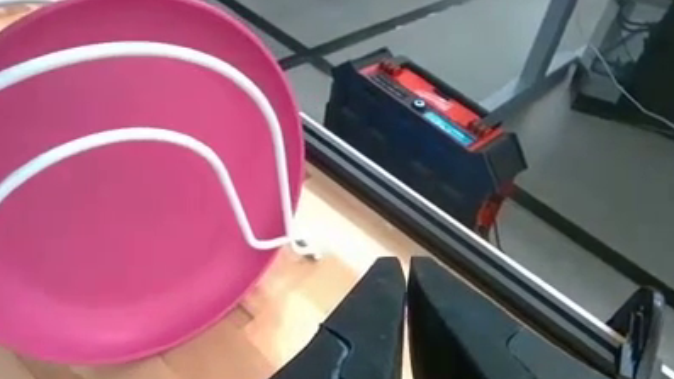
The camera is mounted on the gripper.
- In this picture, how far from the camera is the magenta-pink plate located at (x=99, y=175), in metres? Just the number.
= 0.292
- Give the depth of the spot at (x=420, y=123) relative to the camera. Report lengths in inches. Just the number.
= 50.6
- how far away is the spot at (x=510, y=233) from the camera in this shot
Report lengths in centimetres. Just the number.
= 158.6
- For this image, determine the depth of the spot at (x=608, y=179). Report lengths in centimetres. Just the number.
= 181.2
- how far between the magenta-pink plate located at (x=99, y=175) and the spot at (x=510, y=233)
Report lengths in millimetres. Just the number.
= 1444
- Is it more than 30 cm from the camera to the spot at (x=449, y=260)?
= Yes.
